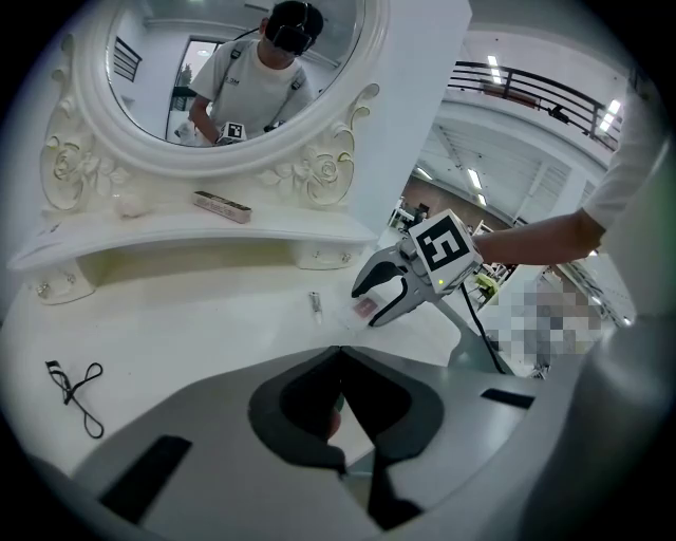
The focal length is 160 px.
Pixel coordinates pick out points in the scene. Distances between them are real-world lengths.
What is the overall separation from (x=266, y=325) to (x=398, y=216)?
526.9cm

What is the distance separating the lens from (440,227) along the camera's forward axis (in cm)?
17.0

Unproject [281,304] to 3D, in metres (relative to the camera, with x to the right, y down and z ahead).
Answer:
(-0.088, 0.055, 0.237)

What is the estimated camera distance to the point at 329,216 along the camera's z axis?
1.221ft

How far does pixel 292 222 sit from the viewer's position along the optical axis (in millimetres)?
273

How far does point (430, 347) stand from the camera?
26.2 centimetres

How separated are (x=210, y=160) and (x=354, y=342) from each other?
1.205 ft

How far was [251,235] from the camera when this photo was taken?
213 millimetres

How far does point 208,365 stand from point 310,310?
0.158 m

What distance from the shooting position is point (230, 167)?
21.0 cm

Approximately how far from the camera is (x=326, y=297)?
285 mm

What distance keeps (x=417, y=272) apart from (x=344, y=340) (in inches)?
5.67

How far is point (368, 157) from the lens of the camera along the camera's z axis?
37.6 cm

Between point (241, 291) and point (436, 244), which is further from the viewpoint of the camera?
point (241, 291)

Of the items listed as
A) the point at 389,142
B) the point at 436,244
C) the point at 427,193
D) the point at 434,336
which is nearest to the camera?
the point at 436,244

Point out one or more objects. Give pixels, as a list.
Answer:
- oval mirror (227, 74)

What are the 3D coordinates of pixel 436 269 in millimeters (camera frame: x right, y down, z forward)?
(118, 0, 173)

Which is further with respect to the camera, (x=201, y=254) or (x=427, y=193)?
(x=427, y=193)
